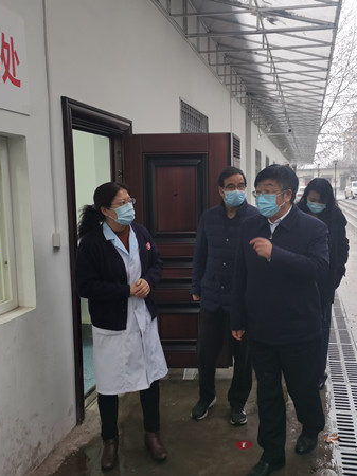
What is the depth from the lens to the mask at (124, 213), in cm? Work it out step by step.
Edges: (127, 202), (127, 225)
Real span parallel to the image plane ~ 12.3 cm
Apparent span = 225 - 202 = 23 px
Focal length ~ 500 px
Distance = focal length * real span / apparent span = 500 * 12.3 / 23 = 267.4 cm
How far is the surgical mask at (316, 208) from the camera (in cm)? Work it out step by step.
Edges: (306, 204), (326, 207)
Real span parallel to the image plane ~ 14.7 cm
Apparent span = sqrt((326 - 306)**2 + (207 - 204)**2) = 20 px
Distance = focal length * real span / apparent span = 500 * 14.7 / 20 = 367.5 cm
